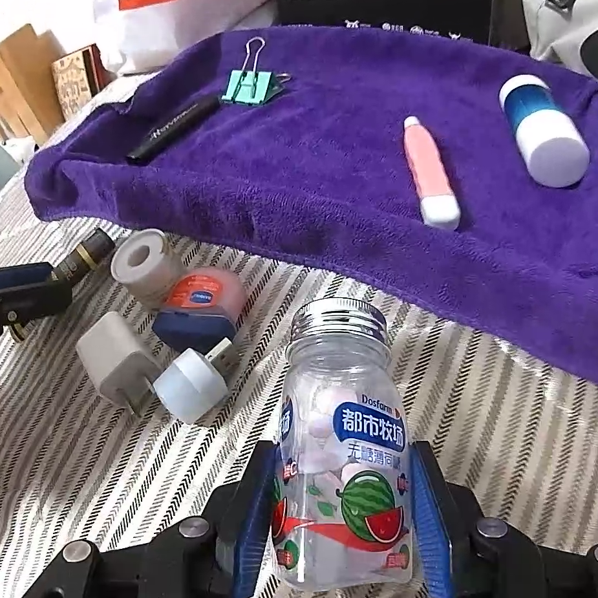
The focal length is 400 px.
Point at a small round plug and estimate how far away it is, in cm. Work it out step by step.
Pixel: (193, 380)
Edge pixels: (181, 354), (221, 403)
Span in pixels = √((221 - 181)² + (403 - 354)²) = 63 px
Physical span ≈ 2.3 cm
Depth = focal length · physical span / span in pixels = 400 · 2.3 / 63 = 14.6 cm
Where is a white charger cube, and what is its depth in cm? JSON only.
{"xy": [116, 361], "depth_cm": 13.7}
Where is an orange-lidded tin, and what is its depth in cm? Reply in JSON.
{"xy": [200, 312], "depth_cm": 14.9}
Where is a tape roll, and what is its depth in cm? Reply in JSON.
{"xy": [145, 264], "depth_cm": 15.2}
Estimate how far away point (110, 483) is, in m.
0.139
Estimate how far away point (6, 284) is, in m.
0.150
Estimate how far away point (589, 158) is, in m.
0.156
